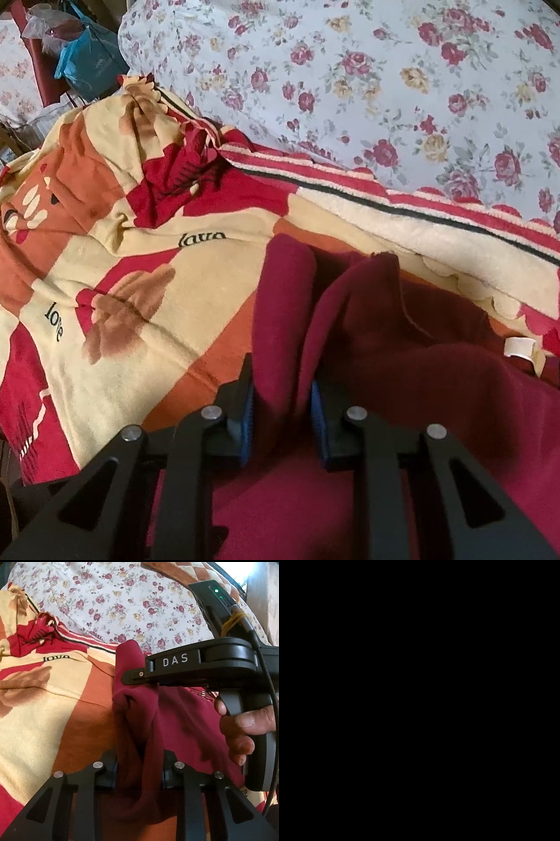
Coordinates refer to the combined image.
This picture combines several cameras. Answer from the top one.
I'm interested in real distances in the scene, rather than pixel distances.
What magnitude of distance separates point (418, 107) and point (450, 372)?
0.656ft

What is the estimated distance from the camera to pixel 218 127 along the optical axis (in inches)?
11.19

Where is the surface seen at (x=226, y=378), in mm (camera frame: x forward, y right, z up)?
(157, -35, -62)

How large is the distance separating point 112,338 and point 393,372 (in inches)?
8.26

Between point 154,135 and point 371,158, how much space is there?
27.7 centimetres

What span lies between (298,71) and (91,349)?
0.337 metres

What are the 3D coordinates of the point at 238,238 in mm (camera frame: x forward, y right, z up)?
(221, -35, 36)

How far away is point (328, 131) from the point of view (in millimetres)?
223

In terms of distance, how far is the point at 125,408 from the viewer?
152 millimetres

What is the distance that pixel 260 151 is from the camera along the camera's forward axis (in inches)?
10.63

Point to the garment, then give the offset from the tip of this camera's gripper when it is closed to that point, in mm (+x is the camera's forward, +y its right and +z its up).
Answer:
(441, 388), offset (-24, 78, -8)

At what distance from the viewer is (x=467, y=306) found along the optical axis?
0.467ft

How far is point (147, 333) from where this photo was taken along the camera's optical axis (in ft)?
0.575

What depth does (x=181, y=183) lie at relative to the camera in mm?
280

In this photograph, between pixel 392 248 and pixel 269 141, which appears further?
pixel 269 141

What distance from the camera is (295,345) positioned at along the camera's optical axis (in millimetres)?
98

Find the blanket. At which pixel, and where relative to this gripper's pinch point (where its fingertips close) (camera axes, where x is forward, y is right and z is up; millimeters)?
[119, 276], offset (117, -171, 50)

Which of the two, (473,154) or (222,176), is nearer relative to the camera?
(473,154)

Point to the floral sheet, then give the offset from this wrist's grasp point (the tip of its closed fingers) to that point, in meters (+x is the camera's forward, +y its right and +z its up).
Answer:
[441,108], offset (0.023, 0.129, 0.185)
